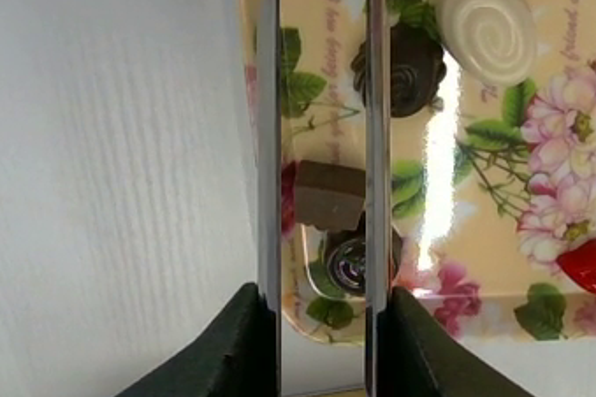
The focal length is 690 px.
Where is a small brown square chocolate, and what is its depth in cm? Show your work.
Pixel: (327, 188)
Endpoints: (323, 228), (333, 166)
Apparent size = √((333 − 323)² + (228 − 166)²) = 63 px
True size ≈ 2.1 cm
Distance from the camera = focal length × true size / apparent size = 690 × 2.1 / 63 = 23.0 cm
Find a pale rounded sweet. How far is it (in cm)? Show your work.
Pixel: (487, 27)
Endpoints: (447, 47), (528, 6)
Apparent size = √((528 − 447)² + (47 − 6)²) = 91 px
True size ≈ 2.6 cm
Distance from the camera = focal length × true size / apparent size = 690 × 2.6 / 91 = 19.7 cm
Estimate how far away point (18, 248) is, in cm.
25.8
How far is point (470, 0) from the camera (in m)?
0.199
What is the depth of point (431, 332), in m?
0.113
